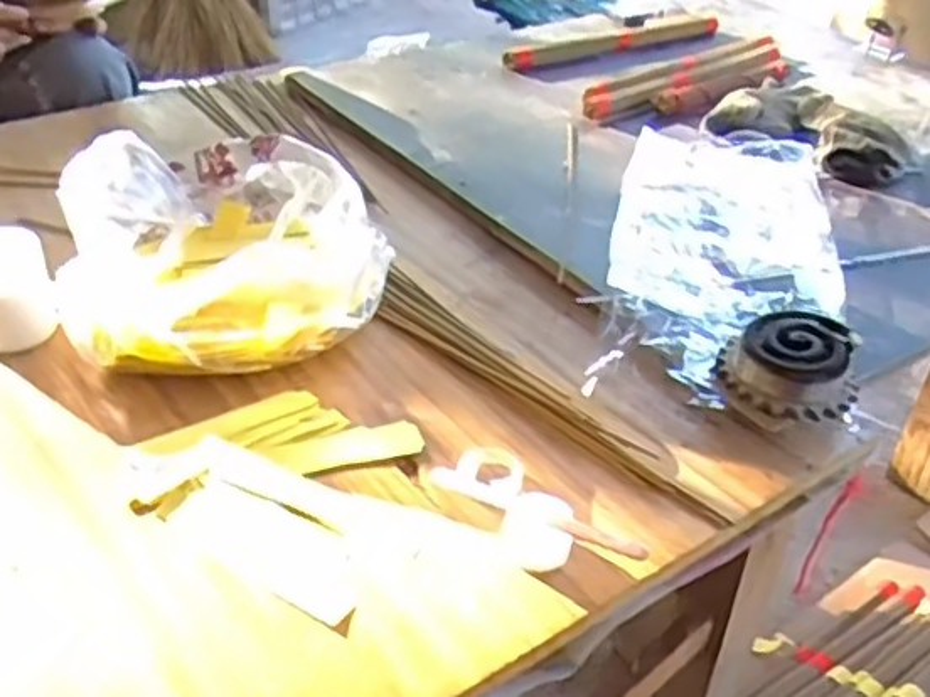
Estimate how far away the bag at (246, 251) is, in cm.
67.9
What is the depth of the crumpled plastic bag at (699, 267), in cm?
76.7
